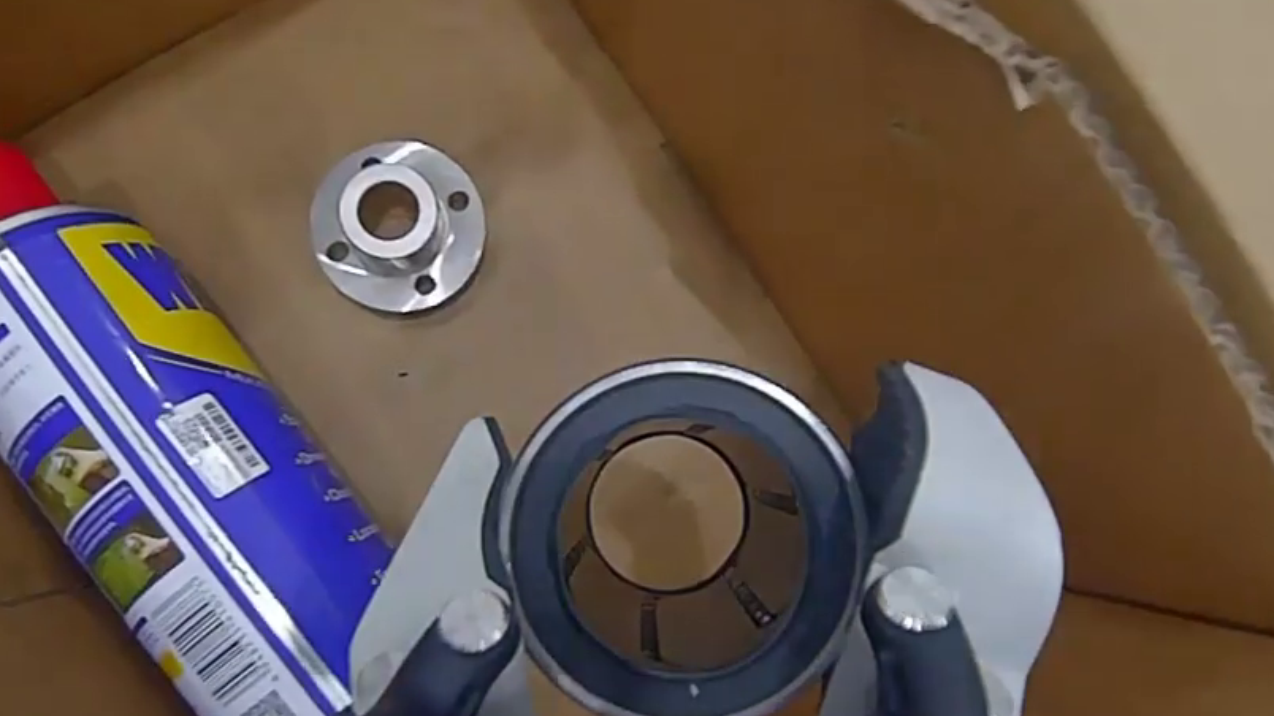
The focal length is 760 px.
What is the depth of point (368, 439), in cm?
24.4
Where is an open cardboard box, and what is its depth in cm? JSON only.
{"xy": [1098, 19], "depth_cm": 10.7}
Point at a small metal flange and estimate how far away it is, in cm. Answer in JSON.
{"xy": [395, 238], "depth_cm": 25.1}
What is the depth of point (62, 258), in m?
0.181
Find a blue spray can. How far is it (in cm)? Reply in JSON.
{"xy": [127, 447], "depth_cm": 17.6}
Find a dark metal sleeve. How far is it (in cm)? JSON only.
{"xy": [688, 547], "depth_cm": 25.2}
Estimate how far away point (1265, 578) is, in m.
0.130
